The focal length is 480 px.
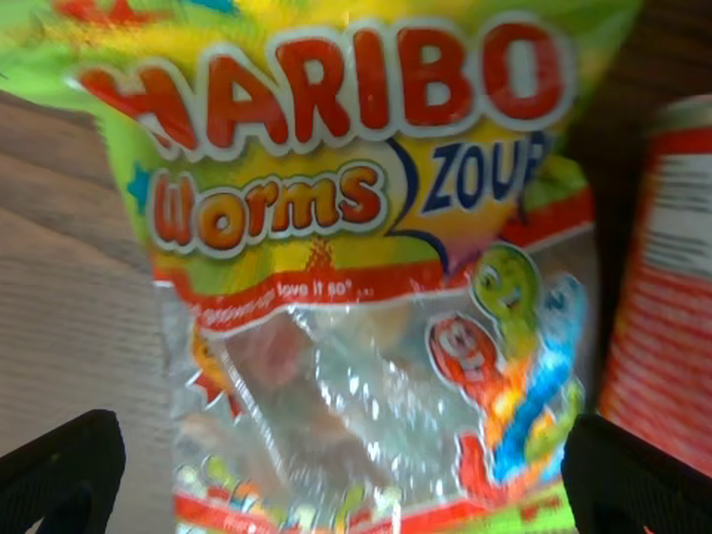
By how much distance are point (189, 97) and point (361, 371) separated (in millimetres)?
83

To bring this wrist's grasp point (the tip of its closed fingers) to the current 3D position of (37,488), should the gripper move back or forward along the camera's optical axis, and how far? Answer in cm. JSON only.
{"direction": "back", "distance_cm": 2.6}

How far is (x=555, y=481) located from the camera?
0.138 m

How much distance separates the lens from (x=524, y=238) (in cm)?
12.5

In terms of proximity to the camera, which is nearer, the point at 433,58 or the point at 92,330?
the point at 433,58

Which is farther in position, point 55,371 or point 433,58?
point 55,371

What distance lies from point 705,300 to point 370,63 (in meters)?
0.091

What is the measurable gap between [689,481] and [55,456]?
9.4 cm

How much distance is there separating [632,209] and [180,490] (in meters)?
0.156

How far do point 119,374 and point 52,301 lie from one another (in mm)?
30

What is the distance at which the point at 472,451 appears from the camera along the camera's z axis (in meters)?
0.130

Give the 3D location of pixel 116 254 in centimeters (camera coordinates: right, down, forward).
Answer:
(-7.1, -0.4, 13.9)

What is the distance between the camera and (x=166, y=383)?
14.7 centimetres

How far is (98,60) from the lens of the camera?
122 millimetres

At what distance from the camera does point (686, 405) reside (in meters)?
0.104

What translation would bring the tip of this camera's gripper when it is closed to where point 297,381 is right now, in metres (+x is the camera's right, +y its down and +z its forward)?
(-0.011, -0.003, 0.033)

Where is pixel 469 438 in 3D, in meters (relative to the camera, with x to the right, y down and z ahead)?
(0.030, 0.045, 0.129)

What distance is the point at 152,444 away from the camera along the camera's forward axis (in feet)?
0.497

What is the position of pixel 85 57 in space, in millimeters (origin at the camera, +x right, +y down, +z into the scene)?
(-71, -55, 122)

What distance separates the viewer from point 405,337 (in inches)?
4.88

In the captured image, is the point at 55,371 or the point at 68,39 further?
the point at 55,371

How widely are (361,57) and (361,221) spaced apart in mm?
40

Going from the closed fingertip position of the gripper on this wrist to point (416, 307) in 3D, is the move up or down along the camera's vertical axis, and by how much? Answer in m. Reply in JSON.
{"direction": "up", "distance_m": 0.024}

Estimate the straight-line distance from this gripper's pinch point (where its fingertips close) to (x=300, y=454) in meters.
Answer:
0.041

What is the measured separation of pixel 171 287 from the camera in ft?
0.427
